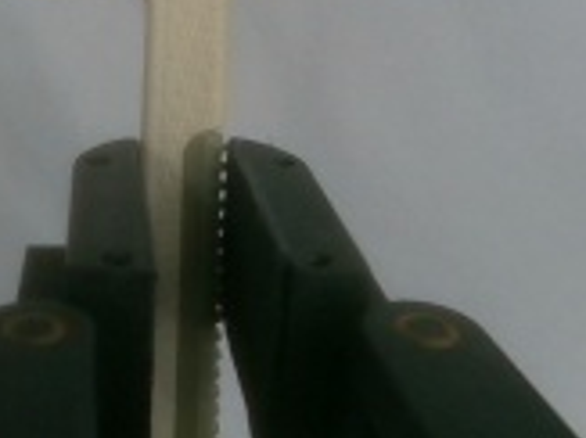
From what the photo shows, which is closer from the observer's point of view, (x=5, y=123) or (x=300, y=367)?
(x=300, y=367)

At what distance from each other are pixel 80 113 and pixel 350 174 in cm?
5.7

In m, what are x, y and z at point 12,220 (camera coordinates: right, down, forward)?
(-0.054, 0.001, 0.145)

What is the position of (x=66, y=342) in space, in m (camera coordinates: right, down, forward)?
(-0.020, 0.011, 0.066)

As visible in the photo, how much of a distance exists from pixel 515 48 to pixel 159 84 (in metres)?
0.108

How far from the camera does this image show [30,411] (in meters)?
0.058

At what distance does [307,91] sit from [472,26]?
3.8 cm

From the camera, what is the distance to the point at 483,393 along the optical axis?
0.068 m

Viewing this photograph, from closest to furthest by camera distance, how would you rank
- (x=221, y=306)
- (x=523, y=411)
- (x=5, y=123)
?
(x=523, y=411) < (x=221, y=306) < (x=5, y=123)

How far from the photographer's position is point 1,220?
144 millimetres

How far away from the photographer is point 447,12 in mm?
169

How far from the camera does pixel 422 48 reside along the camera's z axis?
6.63 inches

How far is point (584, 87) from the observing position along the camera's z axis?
18.3 cm

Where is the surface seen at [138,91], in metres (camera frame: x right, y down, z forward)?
(-0.030, -0.025, 0.149)

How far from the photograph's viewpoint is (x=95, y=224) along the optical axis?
3.10 inches

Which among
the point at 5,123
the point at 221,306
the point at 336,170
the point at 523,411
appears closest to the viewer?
the point at 523,411

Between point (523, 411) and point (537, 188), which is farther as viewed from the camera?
point (537, 188)

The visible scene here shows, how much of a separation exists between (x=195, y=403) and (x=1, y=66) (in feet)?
0.263

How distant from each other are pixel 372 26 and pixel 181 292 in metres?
0.091

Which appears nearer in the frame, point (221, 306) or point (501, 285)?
point (221, 306)

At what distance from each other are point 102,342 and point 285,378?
18 millimetres

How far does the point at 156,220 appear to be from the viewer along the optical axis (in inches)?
3.53

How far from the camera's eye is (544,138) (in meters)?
0.181
